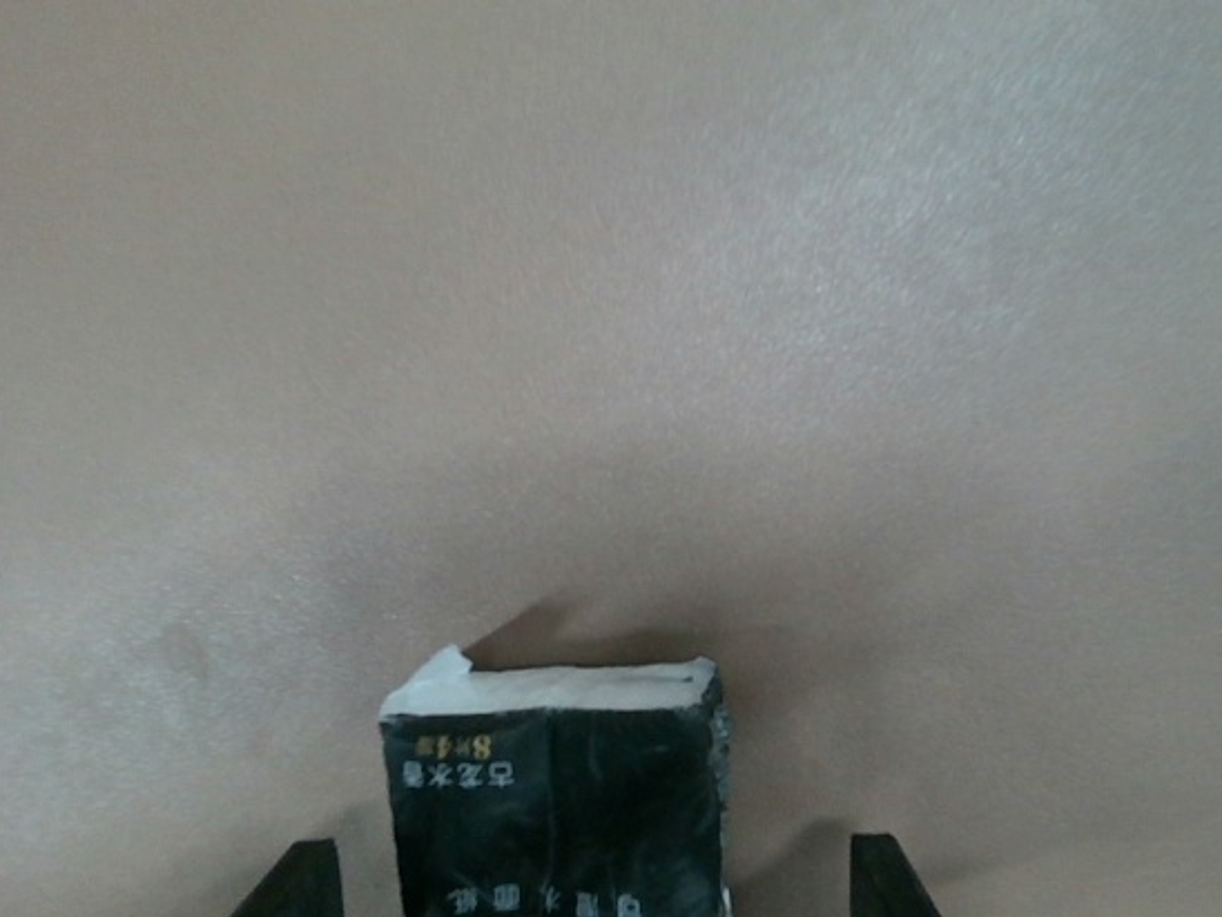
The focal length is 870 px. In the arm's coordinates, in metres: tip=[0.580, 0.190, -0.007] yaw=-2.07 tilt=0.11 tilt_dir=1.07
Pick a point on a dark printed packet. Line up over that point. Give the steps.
Dark printed packet: pixel (556, 793)
Going straight down, the gripper lands at: (597, 853)
Error right in the picture ≈ -0.002 m
Error up in the picture ≈ 0.024 m
Picture right, in the arm's axes = (cos(yaw), sin(yaw)) = (cos(-2.07), sin(-2.07)) = (-0.479, -0.878)
Picture up, in the arm's axes = (-sin(yaw), cos(yaw)) = (0.878, -0.479)
Move = error right × picture right + error up × picture up = -0.002 × (-0.479, -0.878) + 0.024 × (0.878, -0.479) = (0.022, -0.010) m
New position = tip + move = (0.580, 0.190) + (0.022, -0.010) = (0.602, 0.180) m
Distance to move = √(0.022² + (-0.010)²) = 0.024 m
Already lined up (within 0.02 m)? 0.024 ≥ 0.02, so no
